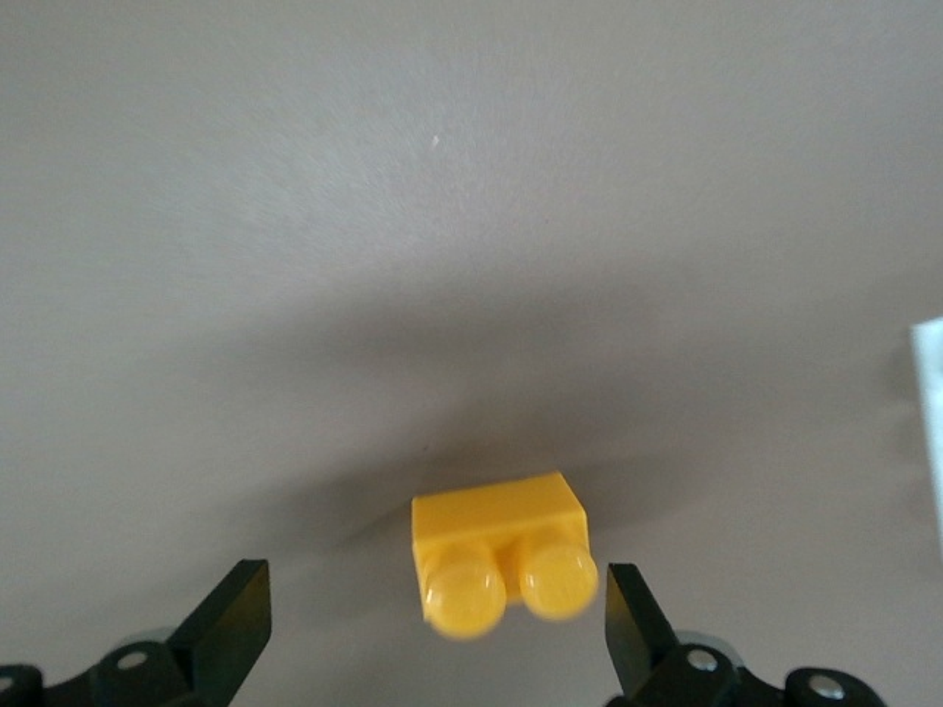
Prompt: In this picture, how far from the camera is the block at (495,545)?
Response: about 20.0 cm

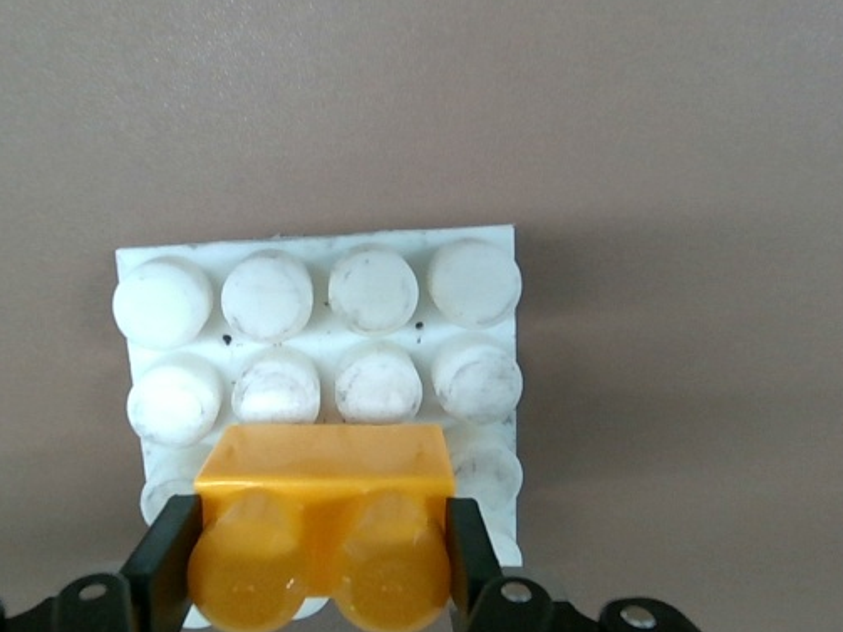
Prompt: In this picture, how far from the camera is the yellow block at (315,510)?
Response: about 15.1 cm

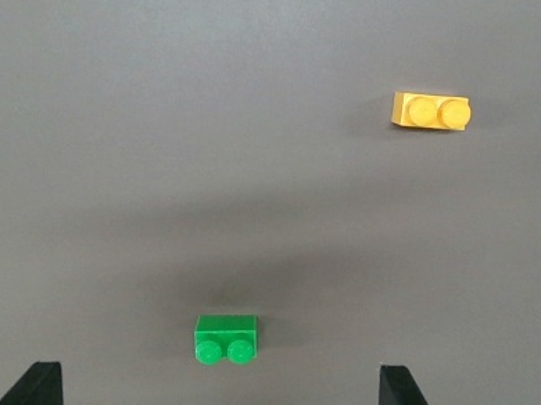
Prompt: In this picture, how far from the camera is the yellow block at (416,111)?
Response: about 49.8 cm

